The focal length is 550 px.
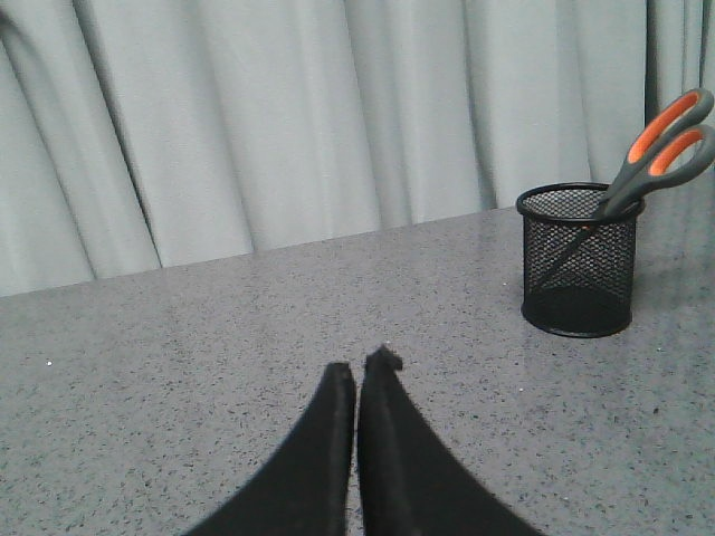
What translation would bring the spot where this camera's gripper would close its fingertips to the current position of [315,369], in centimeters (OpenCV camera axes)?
(-3.2, 6.1, 30.3)

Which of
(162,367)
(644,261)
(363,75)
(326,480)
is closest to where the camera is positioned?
(326,480)

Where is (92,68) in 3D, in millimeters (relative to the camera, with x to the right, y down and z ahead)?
(-267, -177, 557)

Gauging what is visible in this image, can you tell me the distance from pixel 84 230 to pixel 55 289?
0.074 m

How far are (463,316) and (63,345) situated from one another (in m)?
0.356

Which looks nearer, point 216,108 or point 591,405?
point 591,405

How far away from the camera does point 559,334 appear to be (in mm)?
422

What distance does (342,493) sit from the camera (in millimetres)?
71

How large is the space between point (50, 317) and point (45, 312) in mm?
18

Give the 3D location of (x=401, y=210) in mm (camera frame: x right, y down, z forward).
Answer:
(55, -45, 696)

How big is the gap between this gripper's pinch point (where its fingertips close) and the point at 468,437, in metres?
0.244

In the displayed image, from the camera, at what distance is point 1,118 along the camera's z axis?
54.7 centimetres

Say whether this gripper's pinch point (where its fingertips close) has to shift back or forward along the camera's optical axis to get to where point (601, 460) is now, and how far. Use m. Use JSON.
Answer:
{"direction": "forward", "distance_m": 0.191}

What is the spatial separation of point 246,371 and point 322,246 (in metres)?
0.247

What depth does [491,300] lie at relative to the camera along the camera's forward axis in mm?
486

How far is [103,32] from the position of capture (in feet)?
1.773

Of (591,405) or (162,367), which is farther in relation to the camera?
(162,367)

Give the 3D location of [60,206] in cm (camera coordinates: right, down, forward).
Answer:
(-31.7, -4.2, 59.3)

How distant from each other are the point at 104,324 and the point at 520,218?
46.7cm

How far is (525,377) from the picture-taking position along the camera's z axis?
38.1 centimetres

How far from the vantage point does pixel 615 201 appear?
16.14 inches

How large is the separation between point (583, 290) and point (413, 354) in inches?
5.22

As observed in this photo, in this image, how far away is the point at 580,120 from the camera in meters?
0.690

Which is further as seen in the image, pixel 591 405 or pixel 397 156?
pixel 397 156

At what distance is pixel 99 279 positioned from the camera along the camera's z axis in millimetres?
630

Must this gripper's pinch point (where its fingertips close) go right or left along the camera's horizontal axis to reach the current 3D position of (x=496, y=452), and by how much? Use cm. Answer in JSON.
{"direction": "right", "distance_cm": 8.0}

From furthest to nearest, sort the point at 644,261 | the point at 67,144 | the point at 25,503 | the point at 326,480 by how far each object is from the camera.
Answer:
the point at 67,144 > the point at 644,261 > the point at 25,503 > the point at 326,480
